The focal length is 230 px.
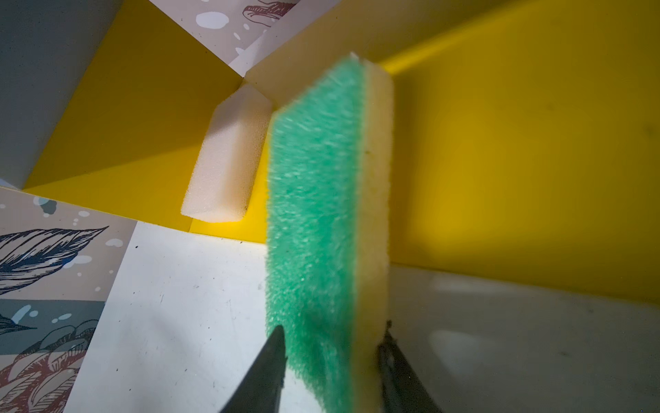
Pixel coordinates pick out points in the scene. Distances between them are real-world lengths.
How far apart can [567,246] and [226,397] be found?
0.656 ft

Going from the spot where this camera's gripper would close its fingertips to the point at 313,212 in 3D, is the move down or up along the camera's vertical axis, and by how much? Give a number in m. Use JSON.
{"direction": "up", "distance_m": 0.047}

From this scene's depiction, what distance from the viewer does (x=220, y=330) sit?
0.607ft

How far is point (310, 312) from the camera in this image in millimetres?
95

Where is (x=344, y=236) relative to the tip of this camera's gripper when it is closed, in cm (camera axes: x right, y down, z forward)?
(0.7, -3.9, -0.6)

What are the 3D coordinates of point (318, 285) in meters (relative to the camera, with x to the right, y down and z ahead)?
(-0.004, 0.031, 0.093)

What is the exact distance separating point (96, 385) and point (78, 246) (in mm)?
275

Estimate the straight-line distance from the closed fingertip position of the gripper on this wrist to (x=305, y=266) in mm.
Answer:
27

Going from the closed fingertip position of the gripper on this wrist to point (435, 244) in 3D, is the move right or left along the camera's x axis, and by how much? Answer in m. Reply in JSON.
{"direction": "right", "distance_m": 0.043}

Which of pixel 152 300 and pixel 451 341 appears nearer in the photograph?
pixel 451 341

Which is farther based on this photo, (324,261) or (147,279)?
(147,279)

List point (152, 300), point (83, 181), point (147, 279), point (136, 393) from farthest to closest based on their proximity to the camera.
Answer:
point (147, 279)
point (152, 300)
point (136, 393)
point (83, 181)

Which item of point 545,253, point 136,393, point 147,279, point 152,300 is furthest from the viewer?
point 147,279

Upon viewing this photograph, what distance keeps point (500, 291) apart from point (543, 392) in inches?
1.10

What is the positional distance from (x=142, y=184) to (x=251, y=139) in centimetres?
12.4

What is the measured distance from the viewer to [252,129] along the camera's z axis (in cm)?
19.8

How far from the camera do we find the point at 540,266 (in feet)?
0.241

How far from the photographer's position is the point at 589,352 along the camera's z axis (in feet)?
0.222

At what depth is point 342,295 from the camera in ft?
0.277

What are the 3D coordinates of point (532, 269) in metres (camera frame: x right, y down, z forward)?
(0.066, 0.020, 0.075)

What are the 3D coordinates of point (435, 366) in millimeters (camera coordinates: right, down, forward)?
(41, 59, 90)

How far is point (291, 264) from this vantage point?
4.24 inches

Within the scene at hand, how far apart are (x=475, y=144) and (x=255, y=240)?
14.6 cm

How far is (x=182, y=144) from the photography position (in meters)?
0.253

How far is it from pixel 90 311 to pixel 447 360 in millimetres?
678

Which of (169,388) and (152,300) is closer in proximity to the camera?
(169,388)

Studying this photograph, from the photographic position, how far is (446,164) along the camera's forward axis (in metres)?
0.099
